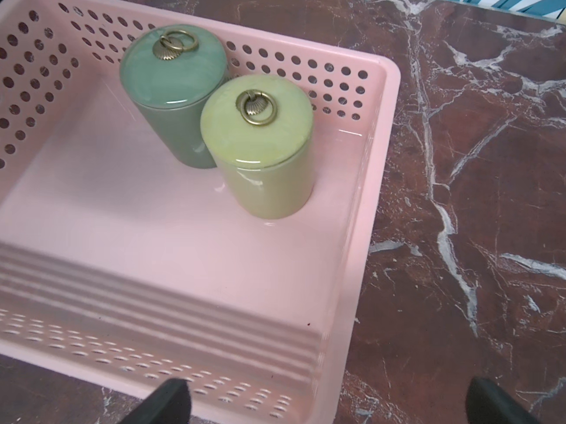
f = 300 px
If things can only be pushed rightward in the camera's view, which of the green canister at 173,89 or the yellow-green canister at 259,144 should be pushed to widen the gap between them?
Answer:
the yellow-green canister
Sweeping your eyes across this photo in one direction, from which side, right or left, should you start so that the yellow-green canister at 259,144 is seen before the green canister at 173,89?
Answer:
right
